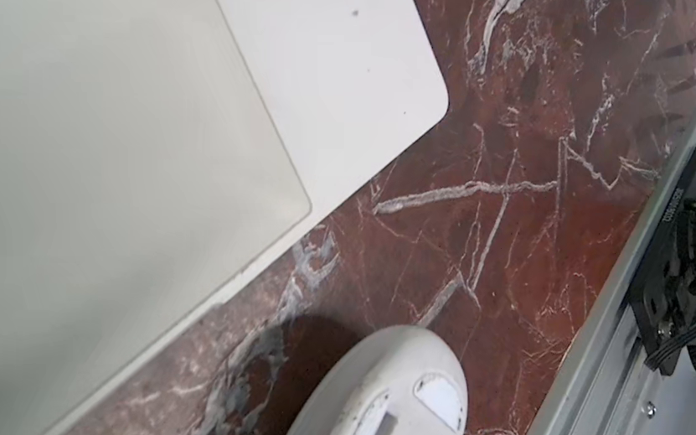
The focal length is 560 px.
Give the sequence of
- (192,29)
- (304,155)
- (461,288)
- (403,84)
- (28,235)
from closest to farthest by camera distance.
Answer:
(28,235)
(192,29)
(304,155)
(403,84)
(461,288)

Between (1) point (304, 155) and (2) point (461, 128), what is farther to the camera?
(2) point (461, 128)

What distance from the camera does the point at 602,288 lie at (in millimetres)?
345

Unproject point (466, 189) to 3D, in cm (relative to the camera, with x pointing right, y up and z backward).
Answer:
(5.5, 1.3, -25.6)

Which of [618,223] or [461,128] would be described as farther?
[618,223]

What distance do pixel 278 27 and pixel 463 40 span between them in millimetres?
113

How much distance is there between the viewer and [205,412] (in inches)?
6.73

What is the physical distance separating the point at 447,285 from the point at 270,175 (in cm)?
10.5

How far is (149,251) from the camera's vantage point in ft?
0.495

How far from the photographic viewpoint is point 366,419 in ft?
0.529

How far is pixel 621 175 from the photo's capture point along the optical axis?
14.63 inches

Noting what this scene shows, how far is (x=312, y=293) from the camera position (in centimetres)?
19.7

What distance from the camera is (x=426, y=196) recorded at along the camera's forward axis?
23.8 cm

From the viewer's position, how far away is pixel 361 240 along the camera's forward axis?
0.213 metres

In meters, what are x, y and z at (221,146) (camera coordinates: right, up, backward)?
(-0.036, 0.020, -0.164)

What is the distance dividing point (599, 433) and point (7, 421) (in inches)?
12.14

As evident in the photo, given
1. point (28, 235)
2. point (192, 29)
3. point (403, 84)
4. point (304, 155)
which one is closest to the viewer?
point (28, 235)

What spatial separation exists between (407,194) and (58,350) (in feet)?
0.446

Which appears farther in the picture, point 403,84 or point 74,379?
point 403,84

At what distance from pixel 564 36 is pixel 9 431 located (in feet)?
1.045

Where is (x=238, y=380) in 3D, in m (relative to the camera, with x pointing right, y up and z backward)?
(-0.033, -0.046, -0.178)

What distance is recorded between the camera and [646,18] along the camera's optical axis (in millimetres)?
417

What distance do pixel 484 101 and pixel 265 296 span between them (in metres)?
0.146
